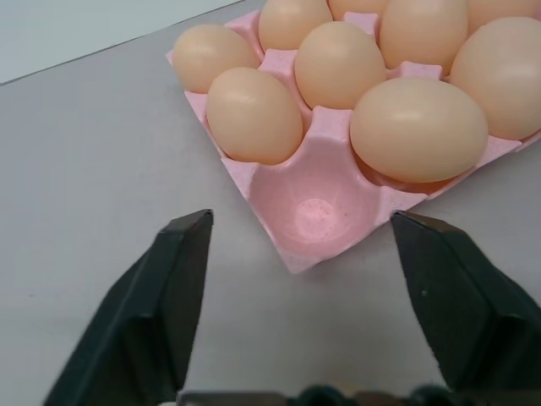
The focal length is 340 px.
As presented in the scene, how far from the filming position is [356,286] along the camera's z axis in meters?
0.137

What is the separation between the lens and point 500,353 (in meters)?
0.063

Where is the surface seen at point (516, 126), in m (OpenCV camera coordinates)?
(0.093, -0.030, 0.123)

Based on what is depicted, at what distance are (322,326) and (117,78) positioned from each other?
7.29 inches

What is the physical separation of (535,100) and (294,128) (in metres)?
0.088

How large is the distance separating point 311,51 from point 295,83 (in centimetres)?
1.5

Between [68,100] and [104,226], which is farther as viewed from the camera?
[68,100]

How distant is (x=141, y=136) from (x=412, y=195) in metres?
0.139

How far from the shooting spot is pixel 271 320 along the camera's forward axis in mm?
132

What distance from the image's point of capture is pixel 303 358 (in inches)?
4.85

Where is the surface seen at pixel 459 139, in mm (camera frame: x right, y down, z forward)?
(64, -22, 112)

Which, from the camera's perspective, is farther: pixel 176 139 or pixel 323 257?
pixel 176 139

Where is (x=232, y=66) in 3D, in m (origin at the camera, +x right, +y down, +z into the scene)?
(-0.017, -0.063, 0.150)

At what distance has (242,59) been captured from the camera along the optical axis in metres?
0.153

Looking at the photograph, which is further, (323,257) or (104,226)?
(104,226)

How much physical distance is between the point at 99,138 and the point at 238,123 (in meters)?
0.095

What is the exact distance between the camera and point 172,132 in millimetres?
179

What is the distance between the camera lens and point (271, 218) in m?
0.135

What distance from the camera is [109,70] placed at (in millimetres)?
206

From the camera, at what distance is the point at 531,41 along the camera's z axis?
0.387 ft

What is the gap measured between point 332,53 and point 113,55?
154 mm

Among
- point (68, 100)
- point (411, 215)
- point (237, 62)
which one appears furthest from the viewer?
point (68, 100)

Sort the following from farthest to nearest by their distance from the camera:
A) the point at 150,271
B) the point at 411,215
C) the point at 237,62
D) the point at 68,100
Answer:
the point at 68,100
the point at 237,62
the point at 411,215
the point at 150,271
